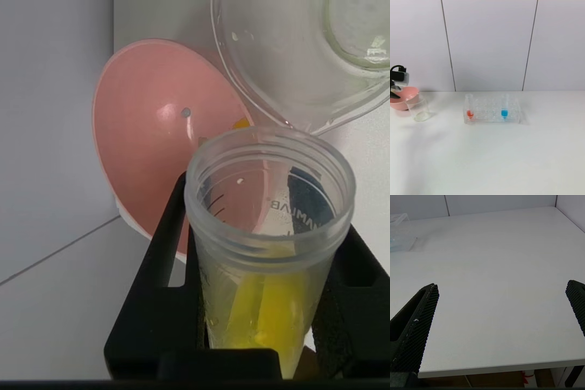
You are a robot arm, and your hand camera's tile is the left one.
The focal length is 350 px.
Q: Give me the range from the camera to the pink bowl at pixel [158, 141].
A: ~11.6in
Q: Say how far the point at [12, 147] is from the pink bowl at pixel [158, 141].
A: ~4.7in
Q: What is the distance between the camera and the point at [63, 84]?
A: ~12.0in
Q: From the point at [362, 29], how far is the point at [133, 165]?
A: ~7.5in
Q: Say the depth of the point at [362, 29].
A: ~7.7in
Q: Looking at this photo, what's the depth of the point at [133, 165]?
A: ~11.5in
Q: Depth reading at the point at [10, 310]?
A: ~14.7in
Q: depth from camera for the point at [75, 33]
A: ~11.5in
